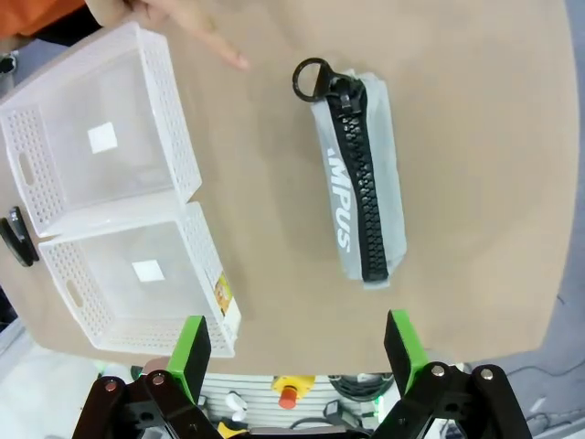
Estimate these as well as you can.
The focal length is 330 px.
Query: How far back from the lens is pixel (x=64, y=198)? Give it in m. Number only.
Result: 0.446
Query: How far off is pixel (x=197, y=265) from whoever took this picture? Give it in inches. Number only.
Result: 14.5
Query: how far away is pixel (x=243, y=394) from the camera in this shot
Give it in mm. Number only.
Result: 785
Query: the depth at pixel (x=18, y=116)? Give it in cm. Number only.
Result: 35.1
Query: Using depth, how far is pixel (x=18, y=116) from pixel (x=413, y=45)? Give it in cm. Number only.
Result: 53.8
